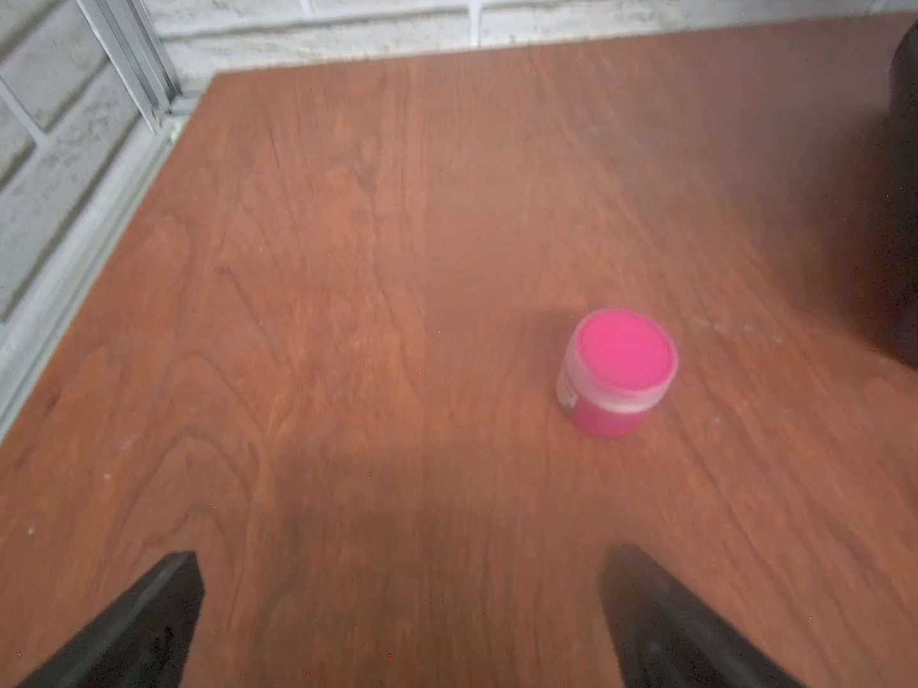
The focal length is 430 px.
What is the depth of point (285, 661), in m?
0.13
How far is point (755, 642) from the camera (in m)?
0.12
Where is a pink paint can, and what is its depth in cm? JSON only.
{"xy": [621, 359], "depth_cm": 14.1}
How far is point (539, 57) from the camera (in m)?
0.33
